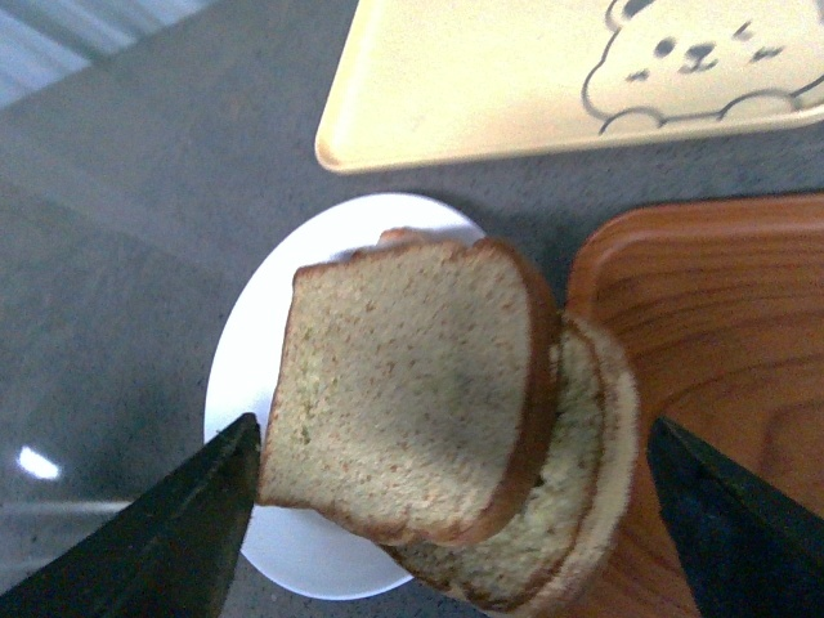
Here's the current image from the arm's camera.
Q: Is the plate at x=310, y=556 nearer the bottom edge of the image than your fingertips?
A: yes
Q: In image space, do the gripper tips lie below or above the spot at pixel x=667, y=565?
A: above
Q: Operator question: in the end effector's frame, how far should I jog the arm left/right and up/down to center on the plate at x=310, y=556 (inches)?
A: left: 2.2 inches / down: 6.0 inches
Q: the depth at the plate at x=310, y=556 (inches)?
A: 9.5 inches
